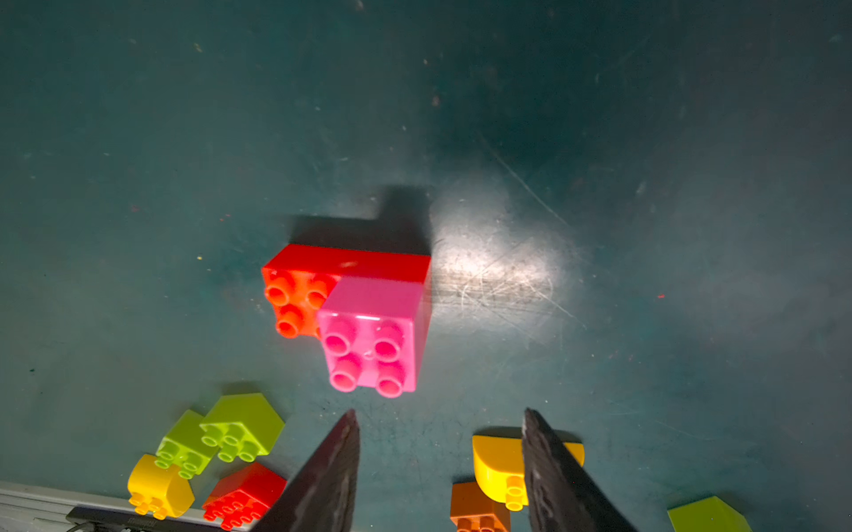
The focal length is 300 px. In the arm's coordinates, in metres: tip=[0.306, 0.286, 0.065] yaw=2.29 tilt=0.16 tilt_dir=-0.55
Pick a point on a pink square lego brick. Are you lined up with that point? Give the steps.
Pink square lego brick: pixel (374, 314)
Spot straight below the gripper: (449, 317)
Gap right in the picture ≈ -0.021 m
Gap up in the picture ≈ 0.029 m
Picture right, in the arm's axes = (cos(yaw), sin(yaw)) = (cos(2.29), sin(2.29)) = (-0.659, 0.752)
Picture up, in the arm's axes = (-sin(yaw), cos(yaw)) = (-0.752, -0.659)
Move = gap right · picture right + gap up · picture up = -0.021 · (-0.659, 0.752) + 0.029 · (-0.752, -0.659) = (-0.008, -0.035) m
Target = tip + move = (0.306, 0.286) + (-0.008, -0.035) = (0.298, 0.251) m
Distance to move = √((-0.008)² + (-0.035)²) = 0.036 m
Lined up (within 0.02 m)? 0.036 ≥ 0.02, so no
